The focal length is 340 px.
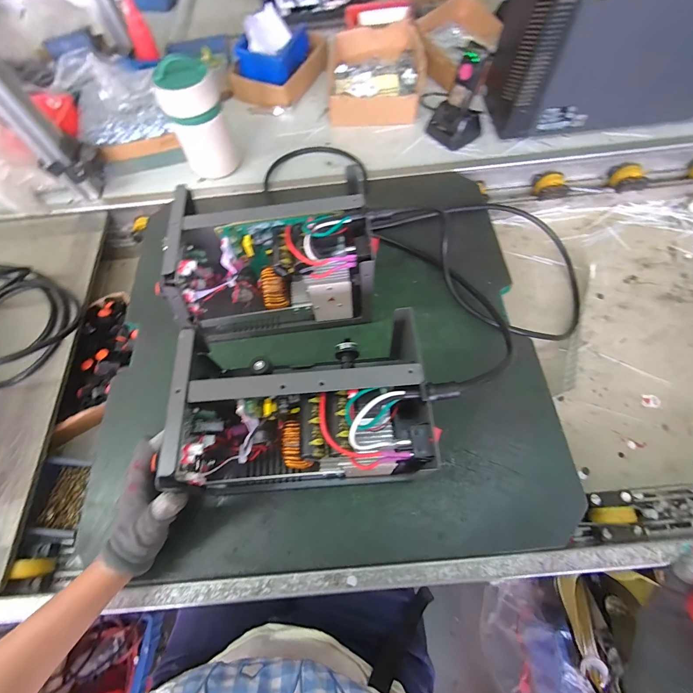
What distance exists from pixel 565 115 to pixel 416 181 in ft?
0.98

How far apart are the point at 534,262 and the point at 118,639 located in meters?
1.26

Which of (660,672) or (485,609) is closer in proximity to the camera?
(660,672)

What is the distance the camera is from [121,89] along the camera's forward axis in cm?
68.2

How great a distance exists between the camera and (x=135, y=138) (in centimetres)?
64.2

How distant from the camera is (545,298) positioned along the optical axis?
594mm

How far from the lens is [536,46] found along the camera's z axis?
1.738 ft

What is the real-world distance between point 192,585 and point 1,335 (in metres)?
0.52

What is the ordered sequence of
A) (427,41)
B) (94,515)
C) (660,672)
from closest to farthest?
1. (660,672)
2. (94,515)
3. (427,41)

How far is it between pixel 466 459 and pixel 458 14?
36.38 inches

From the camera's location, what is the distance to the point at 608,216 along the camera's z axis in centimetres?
65.9

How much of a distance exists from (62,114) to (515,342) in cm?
87.6

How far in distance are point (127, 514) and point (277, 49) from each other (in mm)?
862

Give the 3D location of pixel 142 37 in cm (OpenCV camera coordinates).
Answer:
(-46.2, -70.1, 78.7)

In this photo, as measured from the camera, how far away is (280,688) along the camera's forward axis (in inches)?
10.43

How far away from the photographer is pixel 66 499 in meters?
0.48

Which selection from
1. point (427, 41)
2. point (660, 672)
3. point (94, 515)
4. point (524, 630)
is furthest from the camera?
point (427, 41)

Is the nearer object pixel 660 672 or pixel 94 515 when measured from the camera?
pixel 660 672

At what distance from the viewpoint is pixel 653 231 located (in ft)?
2.10

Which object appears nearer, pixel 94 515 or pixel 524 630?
pixel 94 515

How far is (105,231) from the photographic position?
645 millimetres

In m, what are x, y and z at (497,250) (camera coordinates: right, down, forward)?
(0.243, -0.153, 0.543)

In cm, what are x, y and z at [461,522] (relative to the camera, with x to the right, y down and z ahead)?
(13.2, 20.0, 37.7)
